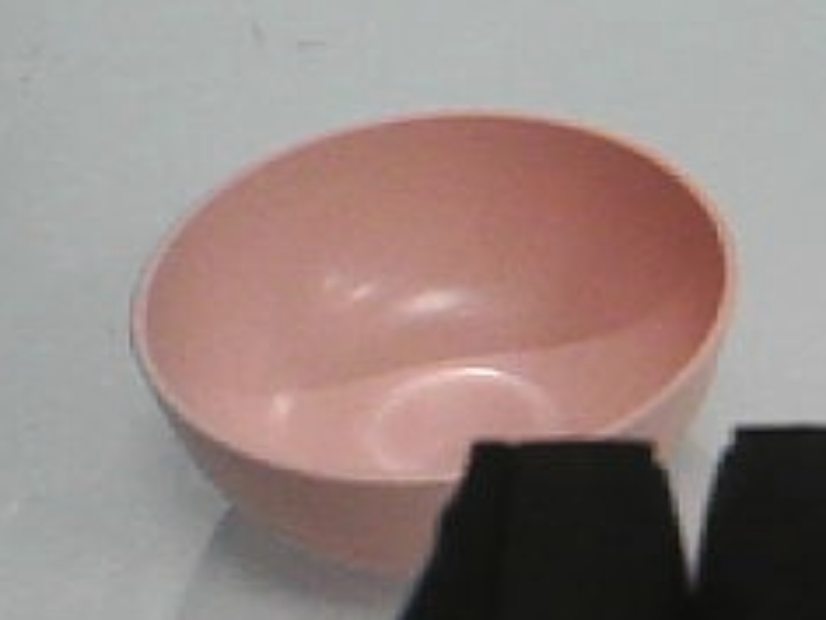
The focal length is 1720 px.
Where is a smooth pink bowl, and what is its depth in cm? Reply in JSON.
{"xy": [435, 310], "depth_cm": 44.2}
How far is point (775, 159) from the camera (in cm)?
53.0
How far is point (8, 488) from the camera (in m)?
0.412
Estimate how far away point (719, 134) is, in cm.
54.2
